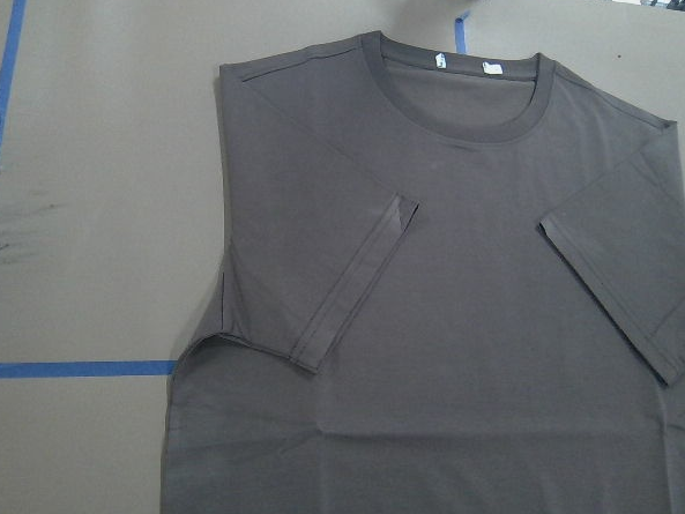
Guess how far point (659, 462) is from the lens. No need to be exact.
Looking through the camera, point (659, 462) is about 0.43 meters away.

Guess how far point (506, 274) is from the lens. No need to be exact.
Looking through the camera, point (506, 274) is about 0.46 meters away.

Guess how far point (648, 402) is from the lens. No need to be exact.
Looking through the camera, point (648, 402) is about 0.44 meters away.

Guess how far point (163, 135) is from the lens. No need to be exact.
Looking through the camera, point (163, 135) is about 0.44 meters away.

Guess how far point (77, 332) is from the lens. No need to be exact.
Looking through the camera, point (77, 332) is about 0.37 meters away.

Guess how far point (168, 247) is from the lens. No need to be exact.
Looking through the camera, point (168, 247) is about 0.41 meters away.

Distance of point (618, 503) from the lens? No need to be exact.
The picture puts point (618, 503) at a depth of 0.41 meters.

